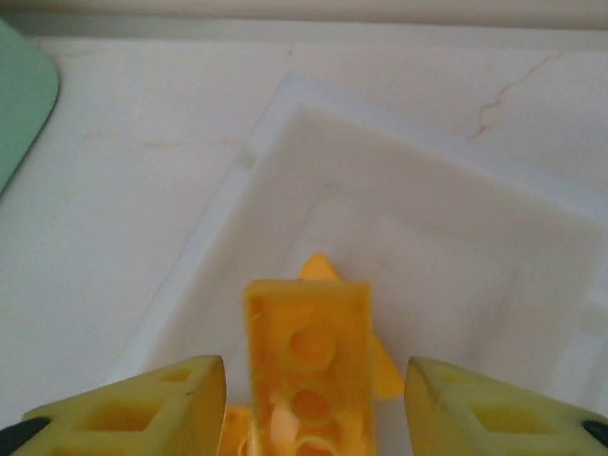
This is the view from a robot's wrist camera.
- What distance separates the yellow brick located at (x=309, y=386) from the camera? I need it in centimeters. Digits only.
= 10.4
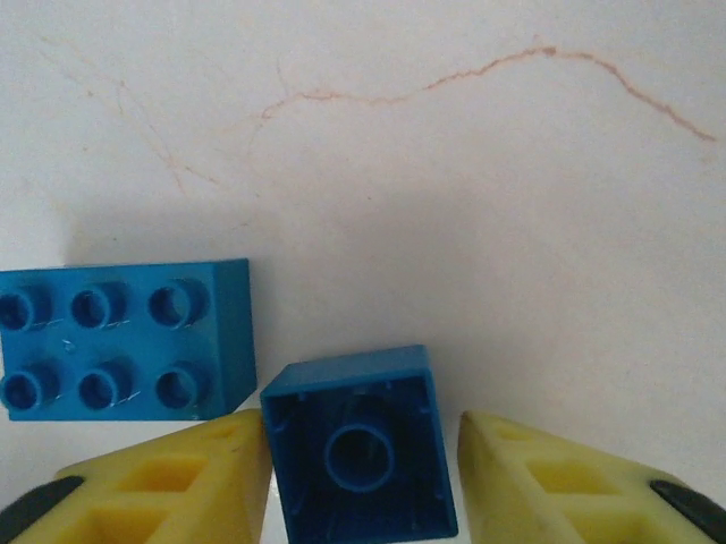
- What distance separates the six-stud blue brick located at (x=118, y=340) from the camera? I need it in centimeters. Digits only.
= 8.8
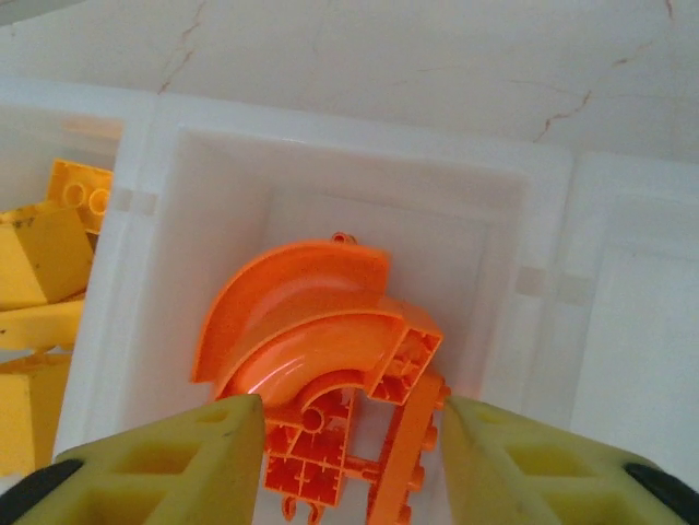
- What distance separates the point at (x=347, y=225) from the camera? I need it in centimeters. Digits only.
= 19.2
